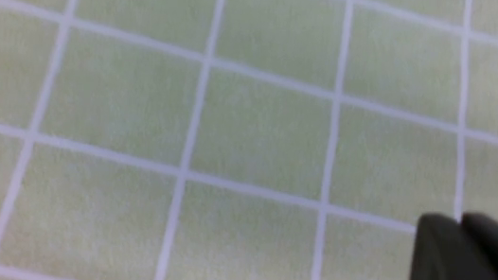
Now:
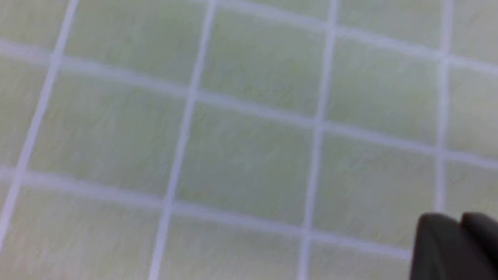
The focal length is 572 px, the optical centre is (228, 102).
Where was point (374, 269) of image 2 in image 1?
[391, 244]
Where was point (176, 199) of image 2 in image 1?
[191, 166]
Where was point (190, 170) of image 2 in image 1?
[205, 138]
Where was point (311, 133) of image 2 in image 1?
[328, 104]
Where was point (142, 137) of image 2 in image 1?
[156, 103]
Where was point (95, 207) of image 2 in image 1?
[107, 173]
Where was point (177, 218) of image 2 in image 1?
[191, 186]
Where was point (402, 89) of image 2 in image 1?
[422, 62]
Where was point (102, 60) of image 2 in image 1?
[115, 21]
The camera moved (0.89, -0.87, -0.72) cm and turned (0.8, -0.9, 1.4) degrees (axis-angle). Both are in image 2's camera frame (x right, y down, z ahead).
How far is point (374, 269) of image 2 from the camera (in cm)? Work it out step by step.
Same point in image 1: (391, 244)
Lens distortion: small
Without the rotation = (391, 244) rotated by (-0.8, 0.9, -1.4) degrees = (405, 249)
Shift in x = 405 - 374 = 31 px
Pixels from centre = 405 - 228 = 177 px
Depth = (focal length * move right - pixels from centre * move ahead) / shift = (572 * 0.89 - 177 * (-0.72)) / 31 = (509.08 - (-127.44)) / 31 = 636.52 / 31 = 20.5 cm
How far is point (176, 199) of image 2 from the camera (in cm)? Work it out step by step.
Same point in image 1: (191, 166)
Lens distortion: small
Without the rotation = (191, 166) rotated by (-0.8, 0.9, -1.4) degrees = (202, 175)
Shift in x = 202 - 176 = 26 px
Pixels from centre = 202 - 228 = -26 px
Depth = (focal length * move right - pixels from centre * move ahead) / shift = (572 * 0.89 - (-26) * (-0.72)) / 26 = (509.08 - 18.72) / 26 = 490.36 / 26 = 18.9 cm
